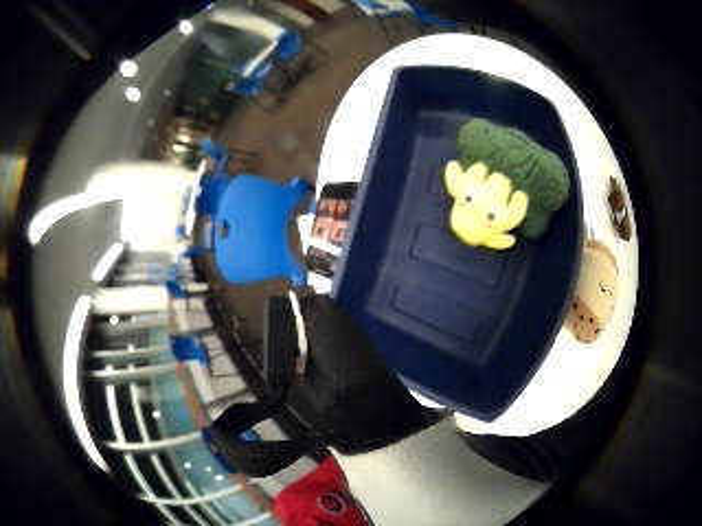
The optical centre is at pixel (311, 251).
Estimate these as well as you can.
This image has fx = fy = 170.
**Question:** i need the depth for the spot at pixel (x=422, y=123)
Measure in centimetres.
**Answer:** 20cm

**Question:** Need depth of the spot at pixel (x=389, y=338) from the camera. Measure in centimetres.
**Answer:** 20cm

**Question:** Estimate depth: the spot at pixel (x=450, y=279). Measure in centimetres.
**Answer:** 18cm

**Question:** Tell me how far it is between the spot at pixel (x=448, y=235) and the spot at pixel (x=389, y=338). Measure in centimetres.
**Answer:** 16cm

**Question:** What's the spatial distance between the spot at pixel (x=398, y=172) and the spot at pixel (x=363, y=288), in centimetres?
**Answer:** 17cm

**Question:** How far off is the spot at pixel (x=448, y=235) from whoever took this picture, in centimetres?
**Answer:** 19cm

